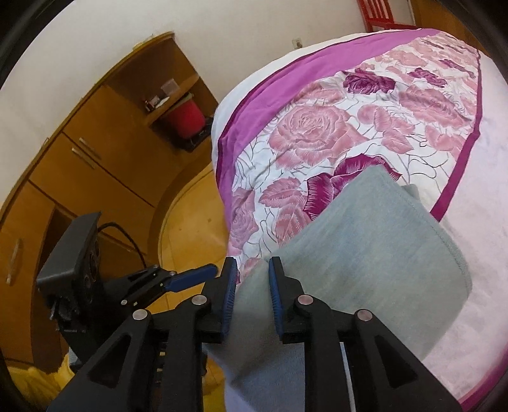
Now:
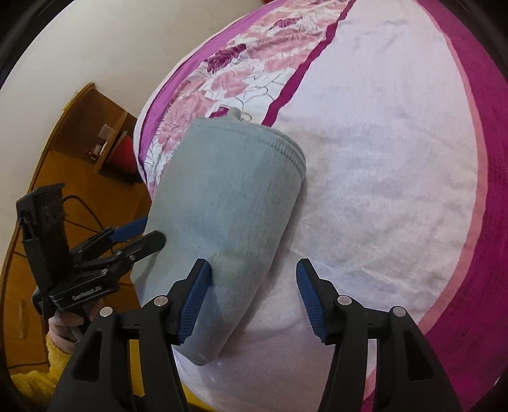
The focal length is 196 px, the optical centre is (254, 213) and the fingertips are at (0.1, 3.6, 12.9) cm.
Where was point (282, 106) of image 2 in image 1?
[447, 210]
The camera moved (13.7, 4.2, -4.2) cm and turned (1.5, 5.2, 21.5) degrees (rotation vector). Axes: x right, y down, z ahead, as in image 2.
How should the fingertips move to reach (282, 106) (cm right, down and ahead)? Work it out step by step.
Same point in image 1: (447, 210)
Lens distortion: too large to triangulate
Depth ≈ 18.3 cm
Right of the camera ≈ 2.9 cm
Down from the camera ≈ -11.2 cm
From the fingertips = (right, down, depth) − fingertips = (2.9, -11.2, 18.3) − (0.1, 3.6, 12.9) = (2.8, -14.8, 5.4) cm
Between the fingers? no
